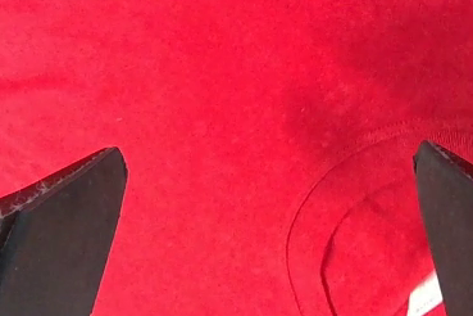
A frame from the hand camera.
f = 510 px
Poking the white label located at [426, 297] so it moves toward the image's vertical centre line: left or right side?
right
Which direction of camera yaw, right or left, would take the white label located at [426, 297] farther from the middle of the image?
left
